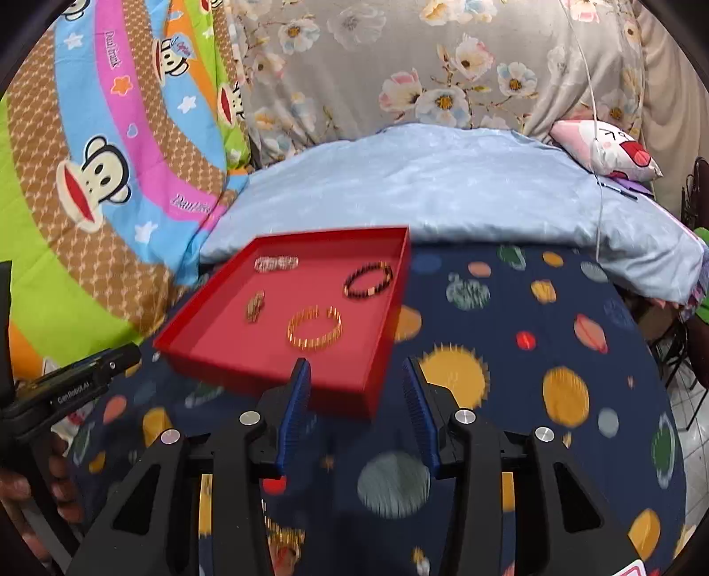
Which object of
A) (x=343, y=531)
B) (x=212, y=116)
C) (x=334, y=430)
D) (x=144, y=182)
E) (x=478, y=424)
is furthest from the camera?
(x=212, y=116)

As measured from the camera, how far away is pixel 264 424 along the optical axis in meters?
0.07

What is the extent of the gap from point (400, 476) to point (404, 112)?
1.14 m

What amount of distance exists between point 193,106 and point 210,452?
92.7 centimetres

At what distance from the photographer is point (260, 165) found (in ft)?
3.33

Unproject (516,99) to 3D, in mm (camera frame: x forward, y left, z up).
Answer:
(714, -617, 770)

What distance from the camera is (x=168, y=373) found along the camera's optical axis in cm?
26.6

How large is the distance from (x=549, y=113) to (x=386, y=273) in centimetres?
104.5

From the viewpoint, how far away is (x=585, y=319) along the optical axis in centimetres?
22.5

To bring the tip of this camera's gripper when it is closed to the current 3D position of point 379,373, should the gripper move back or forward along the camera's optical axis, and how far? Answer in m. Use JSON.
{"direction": "forward", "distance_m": 0.075}

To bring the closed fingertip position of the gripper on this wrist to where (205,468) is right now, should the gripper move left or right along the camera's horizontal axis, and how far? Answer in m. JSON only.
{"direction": "left", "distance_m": 0.047}

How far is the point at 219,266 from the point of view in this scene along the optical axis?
477 millimetres

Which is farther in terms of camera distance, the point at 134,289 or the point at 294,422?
the point at 134,289

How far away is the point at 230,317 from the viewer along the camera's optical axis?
333 mm

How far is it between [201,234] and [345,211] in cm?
29.2

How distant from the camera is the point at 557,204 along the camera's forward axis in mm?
382

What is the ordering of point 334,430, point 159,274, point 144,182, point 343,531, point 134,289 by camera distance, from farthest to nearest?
1. point 144,182
2. point 159,274
3. point 134,289
4. point 334,430
5. point 343,531

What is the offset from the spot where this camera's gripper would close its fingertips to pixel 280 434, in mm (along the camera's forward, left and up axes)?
(-56, 24, -4)

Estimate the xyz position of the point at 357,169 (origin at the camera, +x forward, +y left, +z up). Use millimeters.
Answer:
(689, -3, 350)

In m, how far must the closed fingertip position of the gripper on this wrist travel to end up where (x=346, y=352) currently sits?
0.13

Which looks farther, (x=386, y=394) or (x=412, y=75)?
(x=412, y=75)

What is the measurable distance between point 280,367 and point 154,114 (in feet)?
2.51

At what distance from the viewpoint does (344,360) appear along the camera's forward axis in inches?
9.79

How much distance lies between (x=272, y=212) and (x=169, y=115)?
52.2 cm

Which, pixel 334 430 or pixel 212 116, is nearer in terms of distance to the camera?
pixel 334 430

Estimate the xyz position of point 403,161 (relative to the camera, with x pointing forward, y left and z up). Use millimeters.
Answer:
(701, -132, 388)

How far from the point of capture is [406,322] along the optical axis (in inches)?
10.76
